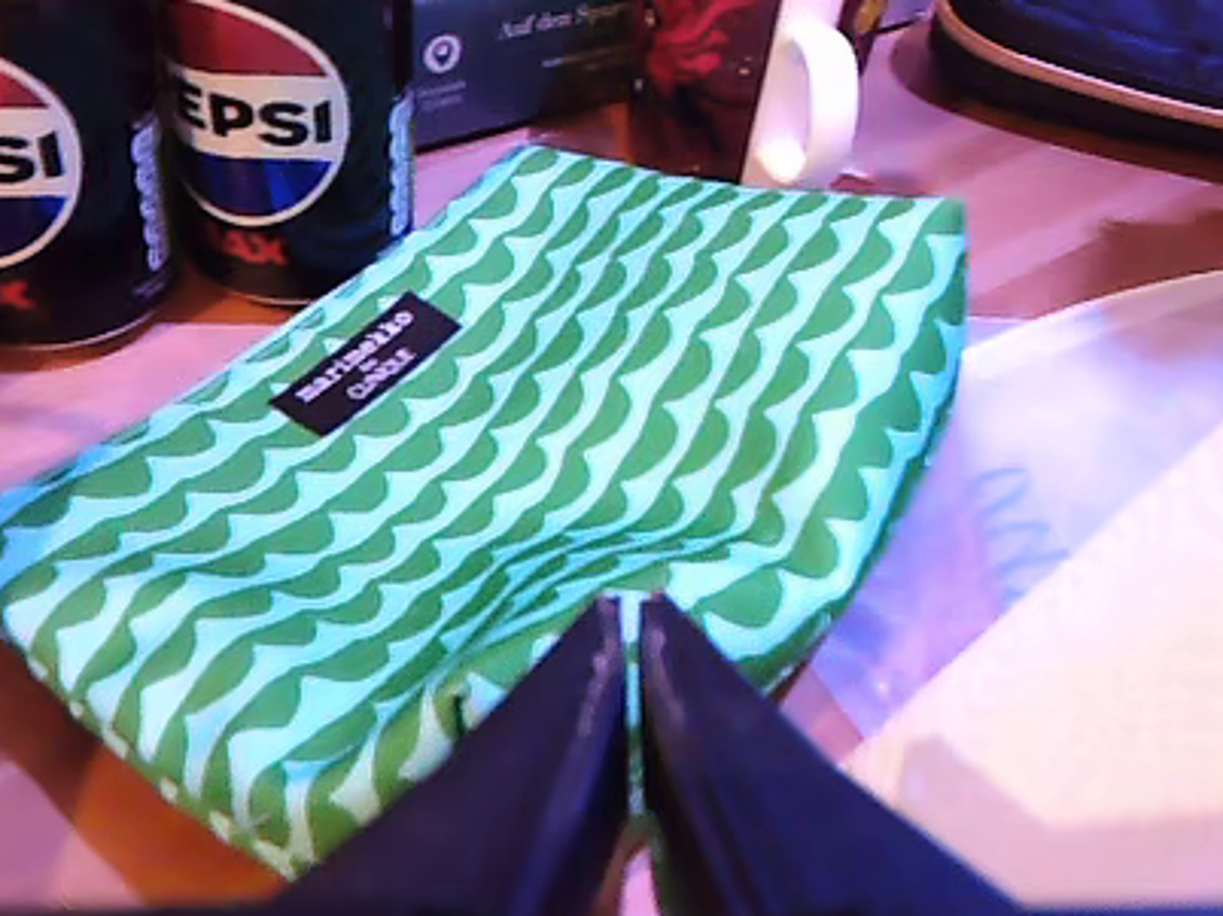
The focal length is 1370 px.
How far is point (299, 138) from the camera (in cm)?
34.1
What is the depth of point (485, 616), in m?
0.25
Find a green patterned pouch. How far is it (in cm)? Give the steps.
Location: (500, 473)
Opposite edges: (120, 755), (963, 220)
Size in pixels = sqrt((963 - 120)**2 + (755 - 220)**2) = 998 px
Physical size ~ 22.1 cm
Distance from the camera = focal length * physical size / size in pixels = 1370 * 22.1 / 998 = 30.3 cm
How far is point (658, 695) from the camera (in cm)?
10.9
